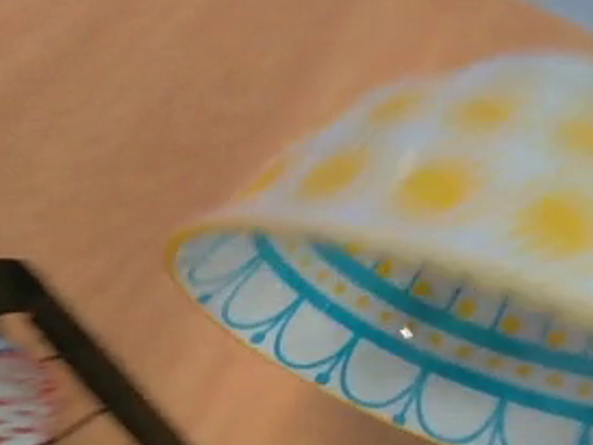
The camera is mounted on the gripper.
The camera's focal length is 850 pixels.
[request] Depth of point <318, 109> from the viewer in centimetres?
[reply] about 54.3 cm
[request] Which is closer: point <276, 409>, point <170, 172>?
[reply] point <276, 409>
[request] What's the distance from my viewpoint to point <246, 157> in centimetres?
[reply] about 50.9 cm
